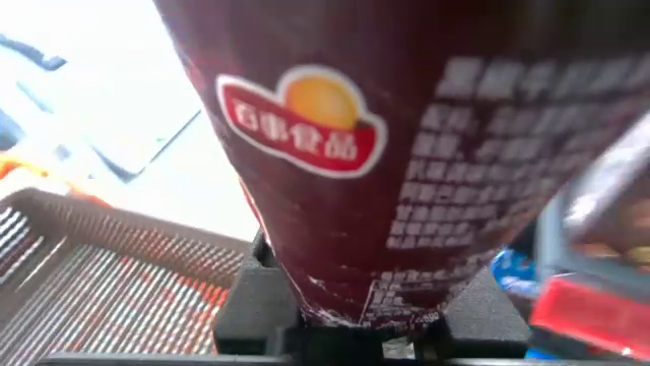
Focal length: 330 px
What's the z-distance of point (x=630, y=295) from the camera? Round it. 23 centimetres
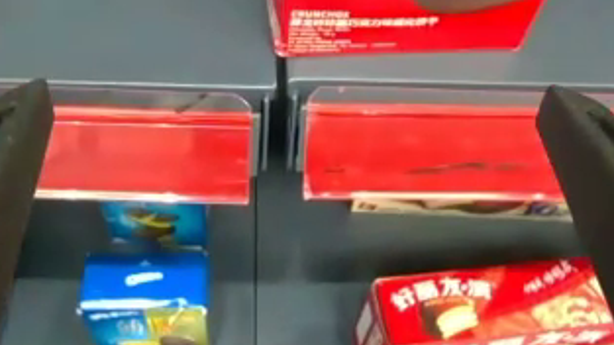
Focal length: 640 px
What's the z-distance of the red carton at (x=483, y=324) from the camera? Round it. 52 centimetres
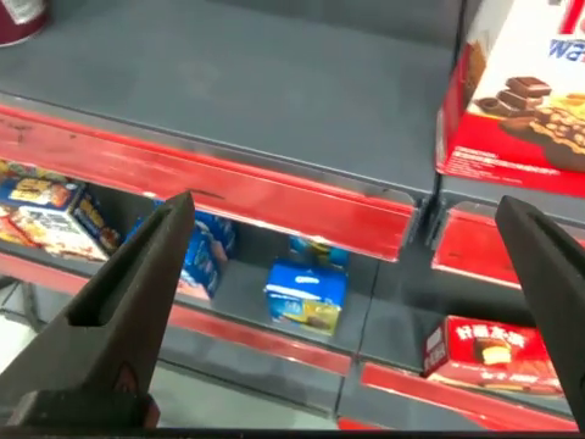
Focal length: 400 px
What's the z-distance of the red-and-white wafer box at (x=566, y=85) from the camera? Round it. 16 centimetres
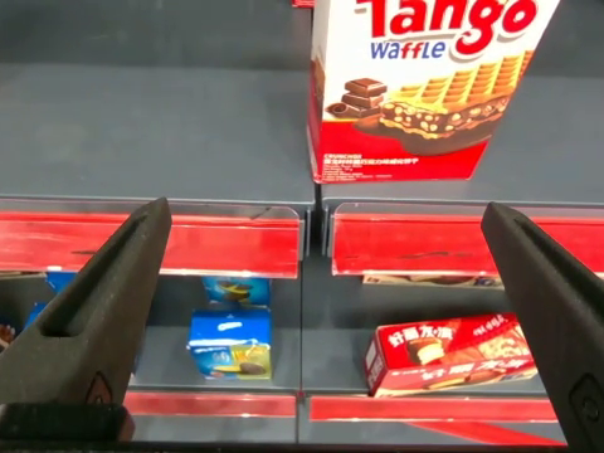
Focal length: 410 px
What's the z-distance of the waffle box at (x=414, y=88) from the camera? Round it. 20 centimetres
